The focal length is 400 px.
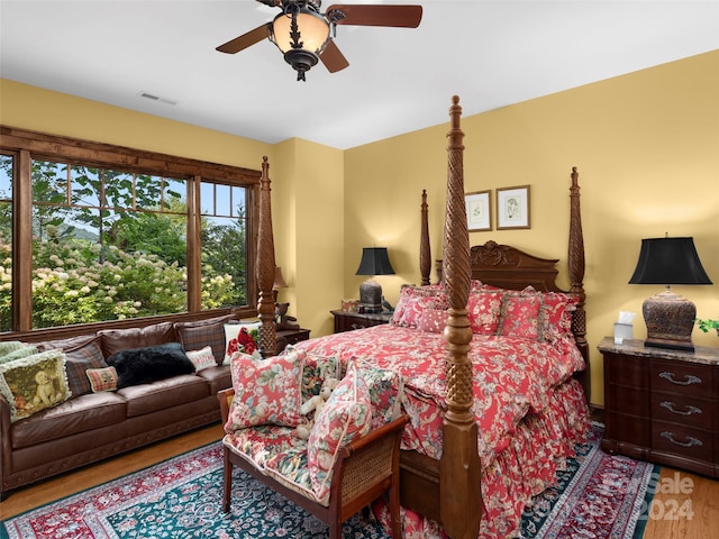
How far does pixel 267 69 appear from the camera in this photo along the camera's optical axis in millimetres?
3180

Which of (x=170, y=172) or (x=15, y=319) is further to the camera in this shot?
(x=170, y=172)

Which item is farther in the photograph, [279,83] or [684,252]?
[279,83]

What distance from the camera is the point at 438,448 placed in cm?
203

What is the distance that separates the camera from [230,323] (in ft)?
13.9

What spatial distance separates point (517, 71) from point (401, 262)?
2.33 m

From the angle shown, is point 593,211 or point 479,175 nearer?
point 593,211

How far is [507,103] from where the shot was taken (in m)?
3.86

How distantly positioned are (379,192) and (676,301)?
320cm

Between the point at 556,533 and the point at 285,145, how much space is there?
14.9 ft

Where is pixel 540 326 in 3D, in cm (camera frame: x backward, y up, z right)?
(-317, -44, 142)

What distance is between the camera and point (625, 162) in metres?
3.30

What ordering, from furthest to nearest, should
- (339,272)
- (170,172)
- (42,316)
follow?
(339,272) → (170,172) → (42,316)

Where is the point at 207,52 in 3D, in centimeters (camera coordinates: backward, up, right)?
(-292, 157, -110)

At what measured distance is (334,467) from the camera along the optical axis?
5.77 ft

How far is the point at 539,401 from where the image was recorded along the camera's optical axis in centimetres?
251

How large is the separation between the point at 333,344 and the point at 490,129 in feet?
8.72

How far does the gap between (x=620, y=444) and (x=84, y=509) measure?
3498 mm

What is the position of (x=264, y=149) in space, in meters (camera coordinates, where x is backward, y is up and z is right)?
(-5.09, 1.50, -1.19)

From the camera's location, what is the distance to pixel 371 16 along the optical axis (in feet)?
6.38

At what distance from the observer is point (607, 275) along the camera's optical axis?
11.1 ft

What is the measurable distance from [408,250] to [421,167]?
3.16 ft

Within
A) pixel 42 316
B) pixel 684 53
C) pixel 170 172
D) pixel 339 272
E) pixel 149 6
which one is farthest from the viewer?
pixel 339 272
